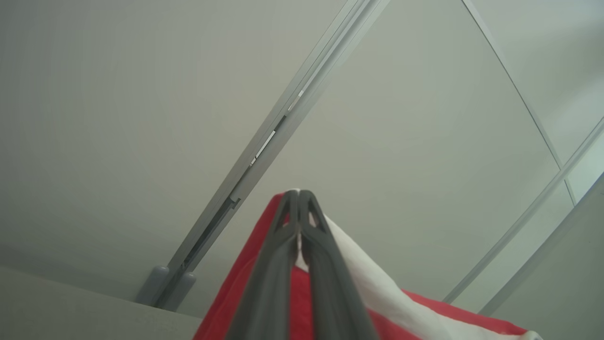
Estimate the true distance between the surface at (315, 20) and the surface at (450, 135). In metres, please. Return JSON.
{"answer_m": 0.510}
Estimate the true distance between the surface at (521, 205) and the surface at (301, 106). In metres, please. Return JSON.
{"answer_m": 1.046}
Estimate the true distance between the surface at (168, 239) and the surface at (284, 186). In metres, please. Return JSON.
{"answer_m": 0.309}
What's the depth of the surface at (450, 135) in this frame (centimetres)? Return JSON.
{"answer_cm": 68.9}
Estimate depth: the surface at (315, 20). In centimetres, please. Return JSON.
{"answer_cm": 47.8}
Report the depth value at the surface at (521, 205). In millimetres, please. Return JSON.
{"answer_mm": 942}
